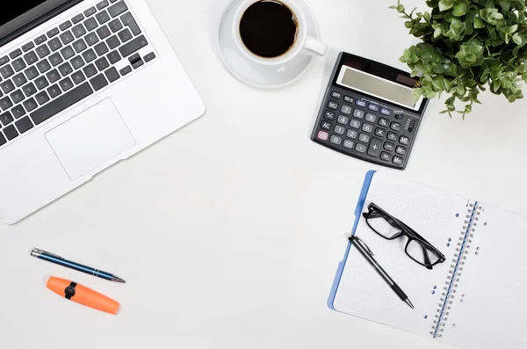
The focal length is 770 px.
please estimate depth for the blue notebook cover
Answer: Approximately 43.9 in.
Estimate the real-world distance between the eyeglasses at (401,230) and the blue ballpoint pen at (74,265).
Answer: 18.6 in or so.
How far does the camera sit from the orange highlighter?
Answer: 43.2 in, roughly.
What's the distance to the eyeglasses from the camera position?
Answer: Maybe 43.5 in.
